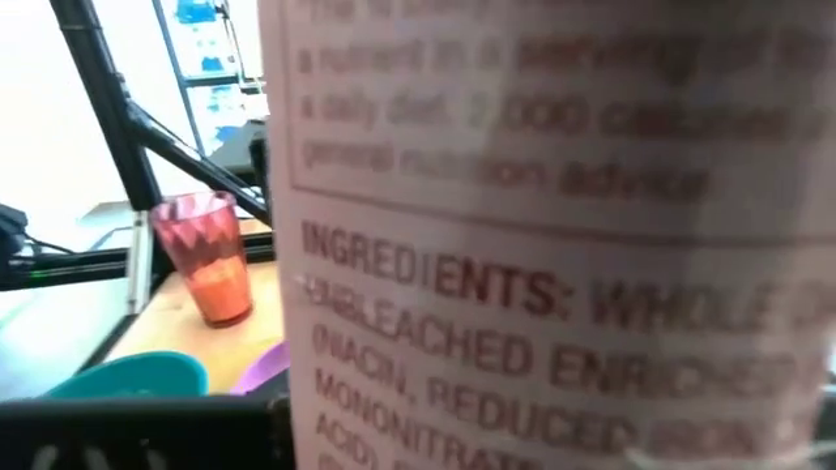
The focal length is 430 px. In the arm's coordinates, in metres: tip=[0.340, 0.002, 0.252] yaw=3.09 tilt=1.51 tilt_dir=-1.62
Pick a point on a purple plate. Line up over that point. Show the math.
Purple plate: pixel (271, 364)
Where the gripper would land: below the image
Error right in the image ≈ -0.188 m
Error up in the image ≈ 0.256 m
Image right, in the arm's axes = (cos(yaw), sin(yaw)) = (cos(3.09), sin(3.09)) = (-0.999, 0.052)
Image up, in the arm's axes = (-sin(yaw), cos(yaw)) = (-0.052, -0.999)
Move = error right · image right + error up · image up = -0.188 · (-0.999, 0.052) + 0.256 · (-0.052, -0.999) = (0.175, -0.266) m
New position = tip + move = (0.340, 0.002) + (0.175, -0.266) = (0.515, -0.264) m
Distance to move = √(0.175² + (-0.266)²) = 0.318 m
Lined up before the move (within 0.02 m)? 0.318 ≥ 0.02, so no
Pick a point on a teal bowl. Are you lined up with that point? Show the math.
Teal bowl: pixel (152, 374)
Where the gripper would land: below the image
Error right in the image ≈ -0.283 m
Error up in the image ≈ 0.216 m
Image right, in the arm's axes = (cos(yaw), sin(yaw)) = (cos(3.09), sin(3.09)) = (-0.999, 0.052)
Image up, in the arm's axes = (-sin(yaw), cos(yaw)) = (-0.052, -0.999)
Move = error right · image right + error up · image up = -0.283 · (-0.999, 0.052) + 0.216 · (-0.052, -0.999) = (0.271, -0.231) m
New position = tip + move = (0.340, 0.002) + (0.271, -0.231) = (0.611, -0.229) m
Distance to move = √(0.271² + (-0.231)²) = 0.356 m
Lined up (within 0.02 m)? 0.356 ≥ 0.02, so no
